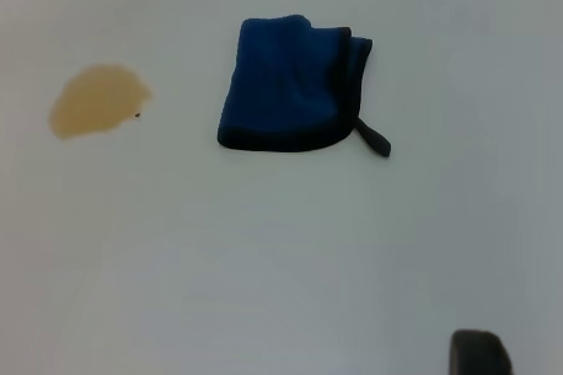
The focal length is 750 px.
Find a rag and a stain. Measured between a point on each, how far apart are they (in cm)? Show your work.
Rag: at (293, 84), depth ≈ 58.8 cm
Stain: at (97, 100), depth ≈ 60.1 cm
Offset in the image plane ≈ 15.7 cm
Depth offset = 60.1 − 58.8 = 1.3 cm
Distance = √(offset in the image plane² + depth offset²) = √(15.7² + 1.3²) = 15.8 cm
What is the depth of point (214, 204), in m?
0.55
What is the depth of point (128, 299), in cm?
50.9
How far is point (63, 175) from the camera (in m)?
0.56
